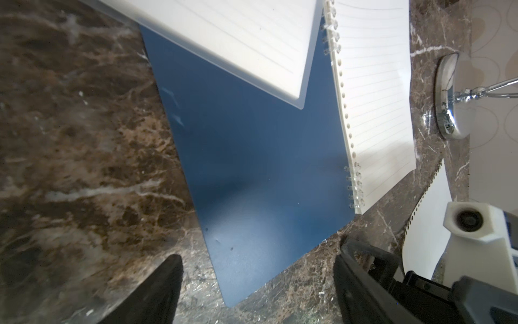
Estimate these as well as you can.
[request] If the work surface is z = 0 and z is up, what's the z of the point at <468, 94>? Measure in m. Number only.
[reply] 0.027
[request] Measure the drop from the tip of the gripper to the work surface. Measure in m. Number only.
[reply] 0.039
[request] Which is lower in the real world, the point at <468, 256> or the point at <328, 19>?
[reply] point at <328, 19>
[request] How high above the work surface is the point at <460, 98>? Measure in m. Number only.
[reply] 0.022
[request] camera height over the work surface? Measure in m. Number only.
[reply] 0.121
